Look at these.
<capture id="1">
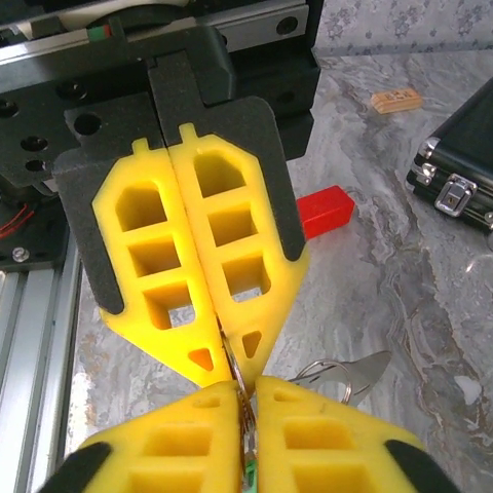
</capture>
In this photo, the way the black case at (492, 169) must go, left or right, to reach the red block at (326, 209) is left.
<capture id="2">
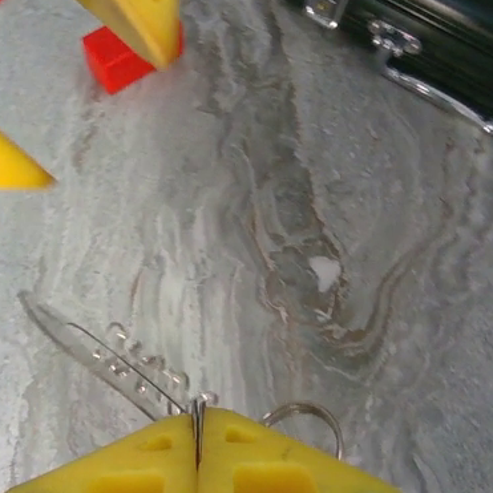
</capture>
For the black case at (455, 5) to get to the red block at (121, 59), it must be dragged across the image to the left.
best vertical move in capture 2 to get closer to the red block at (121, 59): up
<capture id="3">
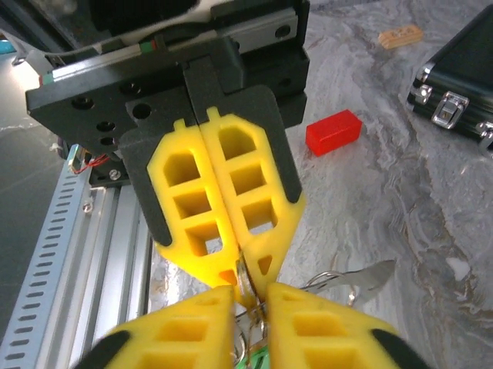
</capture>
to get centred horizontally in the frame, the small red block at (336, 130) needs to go left.
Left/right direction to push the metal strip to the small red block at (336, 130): right.
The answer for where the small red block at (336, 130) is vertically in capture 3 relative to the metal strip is up.
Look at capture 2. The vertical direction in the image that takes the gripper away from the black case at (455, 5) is down.
